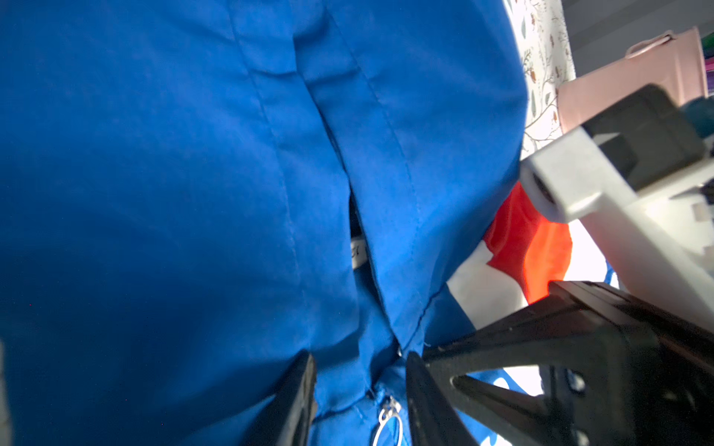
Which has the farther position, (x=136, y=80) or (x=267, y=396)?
(x=267, y=396)

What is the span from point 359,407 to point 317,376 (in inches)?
1.00

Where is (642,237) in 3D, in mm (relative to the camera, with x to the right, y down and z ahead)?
(91, 4, 80)

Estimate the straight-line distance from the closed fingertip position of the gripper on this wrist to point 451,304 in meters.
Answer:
0.063

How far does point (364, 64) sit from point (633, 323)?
0.125m

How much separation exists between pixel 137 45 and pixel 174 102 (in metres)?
0.013

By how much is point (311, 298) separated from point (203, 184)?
1.90 inches

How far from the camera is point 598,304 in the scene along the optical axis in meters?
0.104

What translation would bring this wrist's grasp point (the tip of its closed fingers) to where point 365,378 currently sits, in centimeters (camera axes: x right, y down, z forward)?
(0.3, 1.0, 0.8)

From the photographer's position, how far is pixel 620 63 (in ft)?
0.982

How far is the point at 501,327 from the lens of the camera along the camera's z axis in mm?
118

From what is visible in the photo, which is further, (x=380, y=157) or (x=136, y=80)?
(x=380, y=157)

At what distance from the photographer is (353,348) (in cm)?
9.9

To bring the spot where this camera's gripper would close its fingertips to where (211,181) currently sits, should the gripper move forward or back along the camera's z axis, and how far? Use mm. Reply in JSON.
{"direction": "back", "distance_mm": 24}

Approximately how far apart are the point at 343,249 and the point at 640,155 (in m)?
0.099

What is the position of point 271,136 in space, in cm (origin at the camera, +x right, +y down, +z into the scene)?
(-2.7, -2.5, 7.8)

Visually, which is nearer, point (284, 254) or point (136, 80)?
point (136, 80)

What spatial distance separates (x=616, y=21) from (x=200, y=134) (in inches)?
25.38

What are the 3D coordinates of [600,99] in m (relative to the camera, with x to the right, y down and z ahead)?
(0.298, -0.142, 0.307)

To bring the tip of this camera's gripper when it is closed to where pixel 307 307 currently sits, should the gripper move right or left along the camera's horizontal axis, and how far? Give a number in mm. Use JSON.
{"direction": "left", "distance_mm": 18}

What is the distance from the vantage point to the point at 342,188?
0.087 metres

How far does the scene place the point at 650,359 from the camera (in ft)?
0.270

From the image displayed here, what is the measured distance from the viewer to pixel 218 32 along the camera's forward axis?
70mm

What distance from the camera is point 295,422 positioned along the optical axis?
0.070m

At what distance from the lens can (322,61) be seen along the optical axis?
3.27 inches
